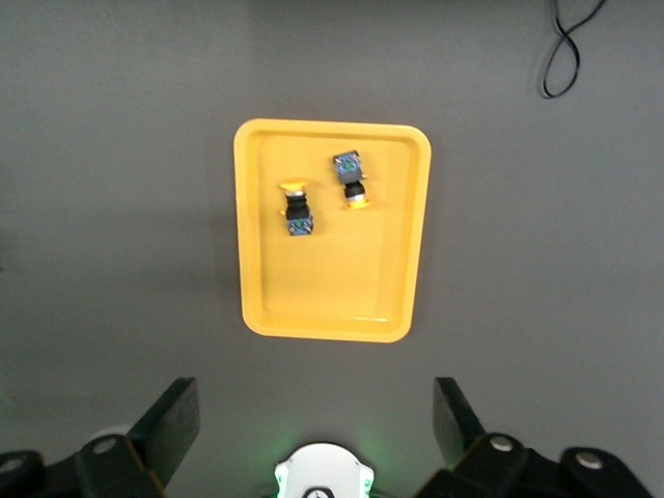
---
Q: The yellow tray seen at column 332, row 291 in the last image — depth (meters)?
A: 0.649 m
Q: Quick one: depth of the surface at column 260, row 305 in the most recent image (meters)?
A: 0.653 m
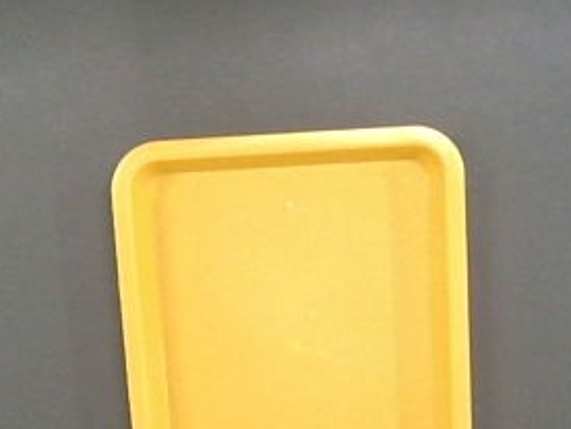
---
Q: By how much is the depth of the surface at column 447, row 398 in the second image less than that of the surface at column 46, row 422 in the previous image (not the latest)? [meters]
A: 0.155 m
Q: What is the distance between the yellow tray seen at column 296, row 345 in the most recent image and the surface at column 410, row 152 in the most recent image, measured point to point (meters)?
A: 0.175 m
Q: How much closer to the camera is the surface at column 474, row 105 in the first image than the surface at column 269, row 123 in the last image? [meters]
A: 0.099 m
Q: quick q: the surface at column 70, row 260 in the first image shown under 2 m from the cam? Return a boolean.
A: true
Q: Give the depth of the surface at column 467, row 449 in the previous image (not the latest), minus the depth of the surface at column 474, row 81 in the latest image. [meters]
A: -0.527 m
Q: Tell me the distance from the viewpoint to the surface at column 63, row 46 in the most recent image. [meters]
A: 0.644 m
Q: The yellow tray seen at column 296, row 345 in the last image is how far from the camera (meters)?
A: 0.641 m
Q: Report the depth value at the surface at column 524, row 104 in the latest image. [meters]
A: 0.637 m
